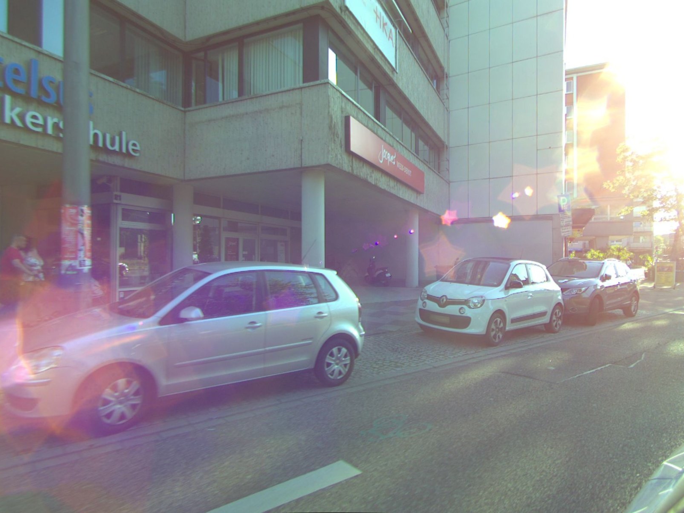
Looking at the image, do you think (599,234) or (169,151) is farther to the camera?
(599,234)

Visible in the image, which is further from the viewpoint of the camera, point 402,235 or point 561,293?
point 402,235

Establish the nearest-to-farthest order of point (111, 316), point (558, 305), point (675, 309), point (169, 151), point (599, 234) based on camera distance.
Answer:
point (111, 316) < point (558, 305) < point (169, 151) < point (675, 309) < point (599, 234)

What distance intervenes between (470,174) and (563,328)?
49.7 feet

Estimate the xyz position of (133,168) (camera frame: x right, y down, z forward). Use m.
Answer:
(-5.56, -2.25, 11.20)

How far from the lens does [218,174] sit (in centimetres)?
1178

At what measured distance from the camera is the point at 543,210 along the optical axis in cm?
2141

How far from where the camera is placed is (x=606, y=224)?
4716 cm

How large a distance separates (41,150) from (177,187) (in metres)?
4.16

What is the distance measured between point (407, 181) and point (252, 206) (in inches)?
249

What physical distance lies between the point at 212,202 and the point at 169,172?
11.6 ft

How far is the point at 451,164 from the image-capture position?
78.4 ft

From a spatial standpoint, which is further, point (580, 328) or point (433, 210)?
point (433, 210)

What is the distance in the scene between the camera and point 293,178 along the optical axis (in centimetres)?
1240

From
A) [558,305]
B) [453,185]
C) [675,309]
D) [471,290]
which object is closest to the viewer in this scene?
[471,290]

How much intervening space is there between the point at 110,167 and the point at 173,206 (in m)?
2.46

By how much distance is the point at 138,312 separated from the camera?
419 cm

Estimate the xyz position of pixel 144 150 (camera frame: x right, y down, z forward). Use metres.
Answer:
(-5.17, -2.67, 10.99)

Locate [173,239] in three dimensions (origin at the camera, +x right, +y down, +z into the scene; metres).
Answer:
(-5.28, -0.52, 13.17)

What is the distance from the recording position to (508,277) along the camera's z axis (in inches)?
319

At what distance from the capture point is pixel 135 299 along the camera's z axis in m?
5.08

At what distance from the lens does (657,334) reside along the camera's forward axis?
8.77 metres

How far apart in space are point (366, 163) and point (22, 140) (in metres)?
8.23
